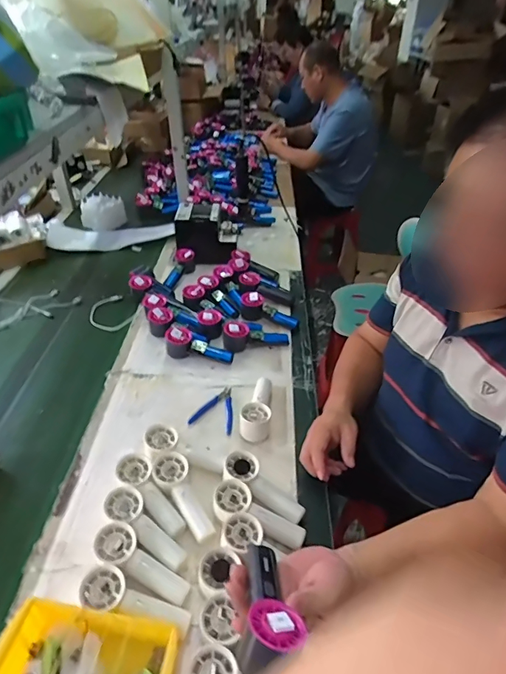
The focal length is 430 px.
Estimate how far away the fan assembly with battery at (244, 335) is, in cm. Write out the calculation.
Opposite edges: (223, 345), (288, 335)
True span parallel to the image plane: about 15.4 cm
Span in pixels = sqrt((288 - 223)^2 + (345 - 335)^2) = 66 px
Depth = focal length * true span / span in pixels = 430 * 15.4 / 66 = 100.3 cm
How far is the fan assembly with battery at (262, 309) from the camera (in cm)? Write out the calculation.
Opposite edges: (240, 306), (297, 320)
True span parallel to the image plane: about 14.7 cm
Span in pixels = sqrt((297 - 240)^2 + (320 - 306)^2) = 59 px
Depth = focal length * true span / span in pixels = 430 * 14.7 / 59 = 107.1 cm
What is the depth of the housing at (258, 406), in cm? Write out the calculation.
Opposite edges: (260, 378), (253, 444)
True span parallel to the image plane: about 13.0 cm
Span in pixels = sqrt((260 - 253)^2 + (444 - 378)^2) = 66 px
Depth = focal length * true span / span in pixels = 430 * 13.0 / 66 = 84.7 cm
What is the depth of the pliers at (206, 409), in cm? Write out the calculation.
Opposite edges: (227, 387), (227, 436)
True span parallel to the image plane: about 9.7 cm
Span in pixels = 436 - 387 = 49 px
Depth = focal length * true span / span in pixels = 430 * 9.7 / 49 = 85.1 cm
